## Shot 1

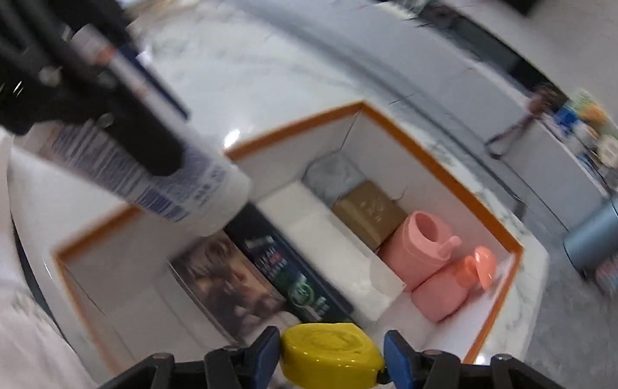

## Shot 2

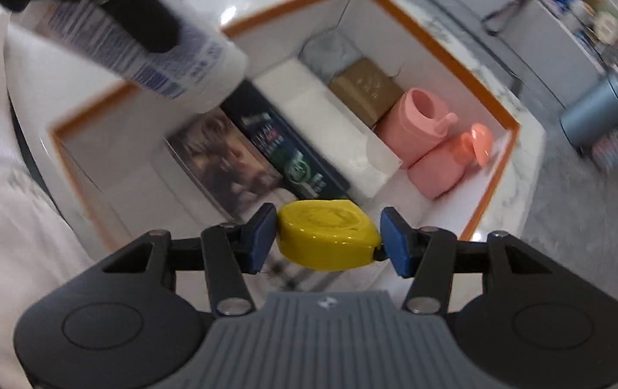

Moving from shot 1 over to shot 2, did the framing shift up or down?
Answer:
Down
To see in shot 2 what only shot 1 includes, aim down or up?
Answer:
Up
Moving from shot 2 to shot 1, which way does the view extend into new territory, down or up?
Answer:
Up
